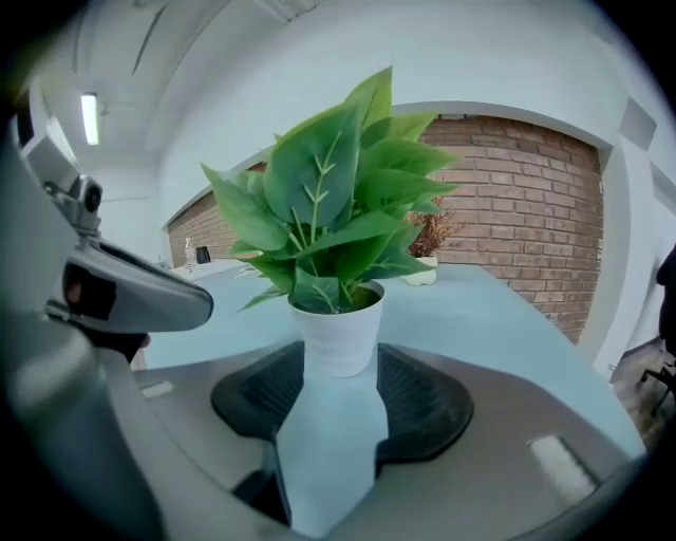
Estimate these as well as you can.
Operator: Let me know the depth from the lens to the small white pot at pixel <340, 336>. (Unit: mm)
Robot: Roughly 134 mm
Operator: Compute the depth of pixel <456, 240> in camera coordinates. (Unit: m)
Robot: Roughly 0.58 m
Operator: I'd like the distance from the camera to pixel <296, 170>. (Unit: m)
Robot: Roughly 0.09 m
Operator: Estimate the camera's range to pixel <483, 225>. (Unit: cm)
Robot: Roughly 52 cm
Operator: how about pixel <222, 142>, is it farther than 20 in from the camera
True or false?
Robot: True
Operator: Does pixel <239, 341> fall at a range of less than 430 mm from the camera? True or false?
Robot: True
